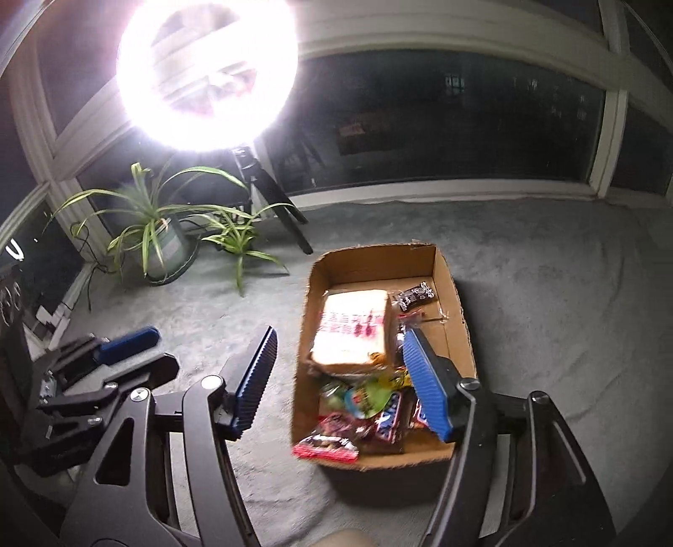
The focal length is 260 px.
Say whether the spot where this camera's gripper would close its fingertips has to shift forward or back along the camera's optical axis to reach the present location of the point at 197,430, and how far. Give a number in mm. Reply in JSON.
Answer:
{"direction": "back", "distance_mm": 77}

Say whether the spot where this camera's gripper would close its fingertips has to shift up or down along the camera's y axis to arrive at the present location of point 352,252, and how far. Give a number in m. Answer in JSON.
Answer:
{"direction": "up", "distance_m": 0.056}

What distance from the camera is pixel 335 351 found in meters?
0.257

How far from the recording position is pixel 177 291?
17.56 inches

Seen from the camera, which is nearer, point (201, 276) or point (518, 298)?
point (518, 298)

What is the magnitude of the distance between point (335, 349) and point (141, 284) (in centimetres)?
52.2

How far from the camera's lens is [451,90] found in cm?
36.6

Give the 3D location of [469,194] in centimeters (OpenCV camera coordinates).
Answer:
(28.2, -15.6, 49.3)

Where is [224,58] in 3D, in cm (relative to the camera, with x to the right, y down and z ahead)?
(-18.5, -33.9, 28.9)

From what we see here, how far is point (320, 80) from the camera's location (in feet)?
1.240

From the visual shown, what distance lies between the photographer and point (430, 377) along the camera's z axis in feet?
0.275

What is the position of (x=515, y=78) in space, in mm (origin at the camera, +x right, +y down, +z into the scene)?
(348, -368, 313)

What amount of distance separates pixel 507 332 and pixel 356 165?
1.365 feet

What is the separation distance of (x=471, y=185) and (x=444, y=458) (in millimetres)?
518

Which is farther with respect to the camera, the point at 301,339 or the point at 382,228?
the point at 382,228

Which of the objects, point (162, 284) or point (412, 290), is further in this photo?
point (162, 284)

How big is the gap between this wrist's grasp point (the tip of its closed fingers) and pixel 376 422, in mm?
154

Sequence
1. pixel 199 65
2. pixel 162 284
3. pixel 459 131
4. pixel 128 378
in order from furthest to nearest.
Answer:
pixel 162 284
pixel 459 131
pixel 199 65
pixel 128 378

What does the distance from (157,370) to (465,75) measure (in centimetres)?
58.3

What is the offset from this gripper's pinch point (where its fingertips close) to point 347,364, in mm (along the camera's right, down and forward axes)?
(8, 60, 114)

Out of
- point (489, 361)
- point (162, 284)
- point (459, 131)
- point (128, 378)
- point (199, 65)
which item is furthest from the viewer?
point (162, 284)

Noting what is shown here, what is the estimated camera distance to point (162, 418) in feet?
0.193

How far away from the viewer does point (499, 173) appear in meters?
0.481

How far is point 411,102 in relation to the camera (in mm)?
398

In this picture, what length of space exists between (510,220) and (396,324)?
1.107 feet

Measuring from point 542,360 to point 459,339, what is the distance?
13.7 cm

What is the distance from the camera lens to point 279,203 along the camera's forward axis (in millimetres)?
390
